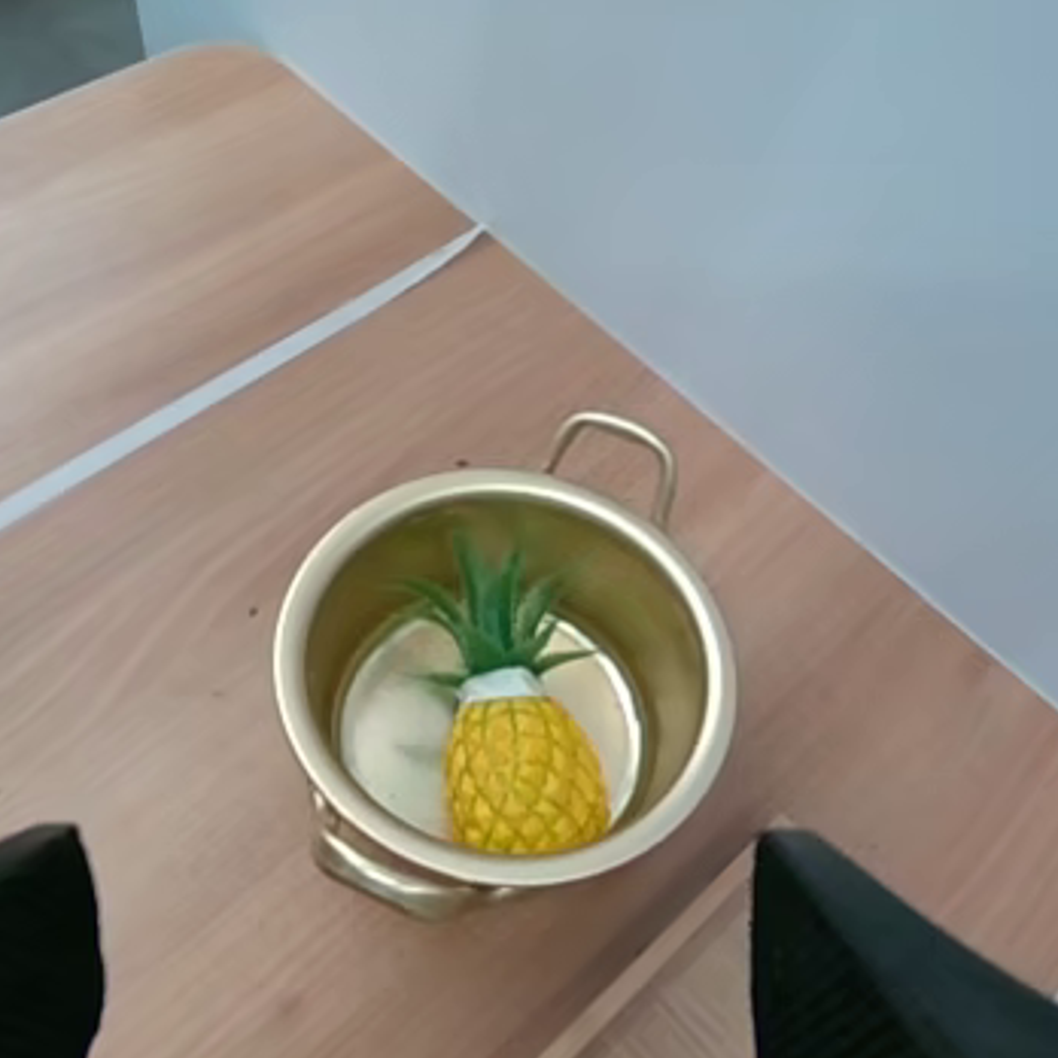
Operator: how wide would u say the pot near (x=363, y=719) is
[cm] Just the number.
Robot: 16.3
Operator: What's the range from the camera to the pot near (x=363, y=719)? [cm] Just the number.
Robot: 46.8
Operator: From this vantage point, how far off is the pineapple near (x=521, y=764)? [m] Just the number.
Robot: 0.415
